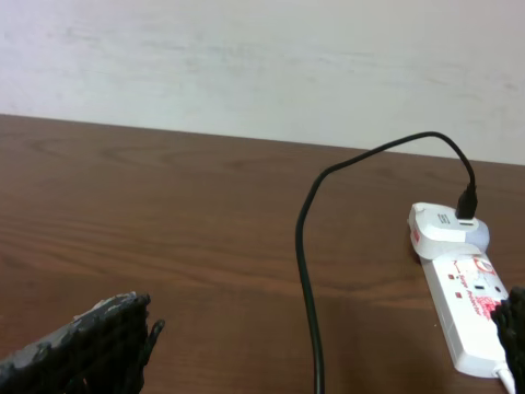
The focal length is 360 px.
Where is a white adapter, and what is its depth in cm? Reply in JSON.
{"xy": [448, 240], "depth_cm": 33.6}
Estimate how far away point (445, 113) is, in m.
0.59
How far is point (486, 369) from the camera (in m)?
0.26
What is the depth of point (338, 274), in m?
0.35
